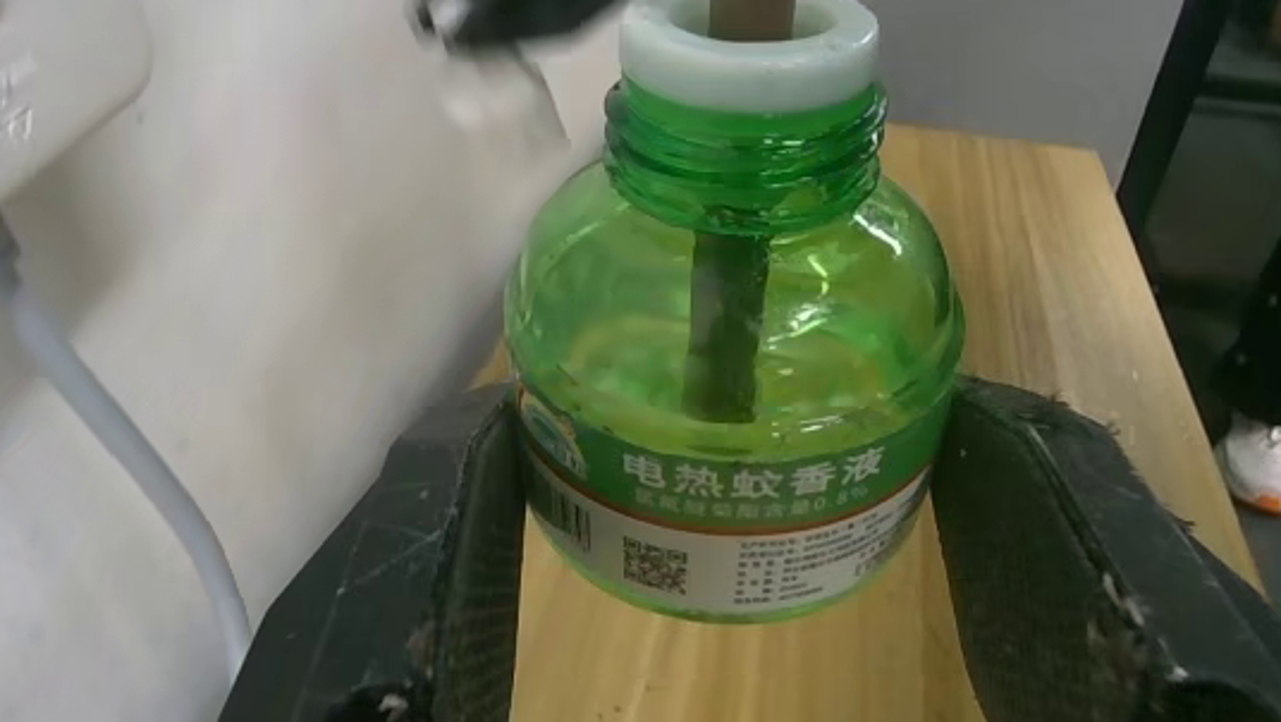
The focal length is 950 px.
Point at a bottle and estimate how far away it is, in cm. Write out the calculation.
Position in the image: (756, 510)
Edges: (507, 302), (957, 302)
Size in the image = 957 - 507 = 450 px
Physical size ≈ 4.0 cm
Distance from the camera = focal length × physical size / size in the image = 950 × 4.0 / 450 = 8.4 cm
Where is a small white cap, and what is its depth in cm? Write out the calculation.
Position in the image: (816, 68)
Edges: (619, 42), (875, 53)
Size in the image = √((875 - 619)² + (53 - 42)²) = 256 px
Physical size ≈ 1.9 cm
Distance from the camera = focal length × physical size / size in the image = 950 × 1.9 / 256 = 7.1 cm
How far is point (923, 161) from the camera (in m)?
0.498
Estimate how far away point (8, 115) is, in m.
0.139
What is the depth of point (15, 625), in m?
0.195
